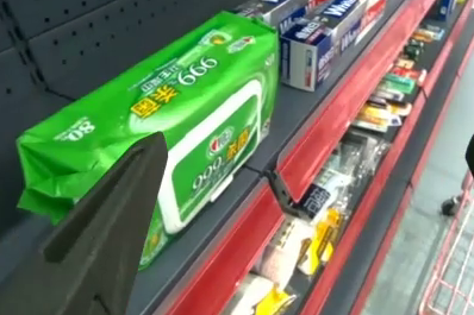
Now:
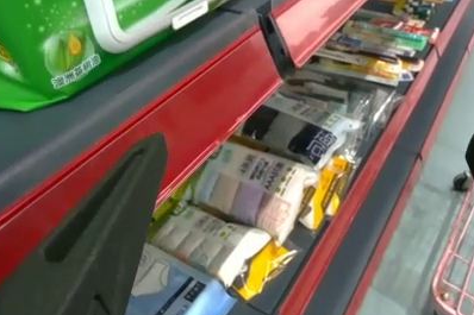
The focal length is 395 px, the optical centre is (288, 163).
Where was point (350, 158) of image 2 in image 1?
[342, 210]
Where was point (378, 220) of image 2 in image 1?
[370, 248]
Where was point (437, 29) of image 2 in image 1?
[424, 71]
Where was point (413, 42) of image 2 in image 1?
[402, 85]
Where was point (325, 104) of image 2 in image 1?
hidden
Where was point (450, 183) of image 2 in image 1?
[439, 208]
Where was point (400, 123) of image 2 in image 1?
[388, 168]
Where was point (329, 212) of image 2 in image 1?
[323, 258]
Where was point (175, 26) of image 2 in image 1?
[212, 199]
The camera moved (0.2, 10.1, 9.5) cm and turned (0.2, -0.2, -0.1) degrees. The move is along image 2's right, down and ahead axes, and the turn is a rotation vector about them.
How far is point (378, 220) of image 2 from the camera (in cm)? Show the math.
In image 1: (370, 248)
Lens distortion: small
Corrected for the turn = (370, 248) rotated by (-0.2, 0.2, 0.1) degrees = (371, 250)
Parallax in y = 250 - 220 = 30 px
Pixels from centre = 250 - 163 = 87 px
Depth = (focal length × move down - pixels from centre × move ahead) / parallax = (395 × 10.1 - 87 × 9.5) / 30 = (3989.5 - 826.5) / 30 = 3163 / 30 = 105.4 cm
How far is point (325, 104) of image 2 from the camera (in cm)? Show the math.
In image 1: hidden, so can't triangulate
Depth by eye ≈ 77.2 cm
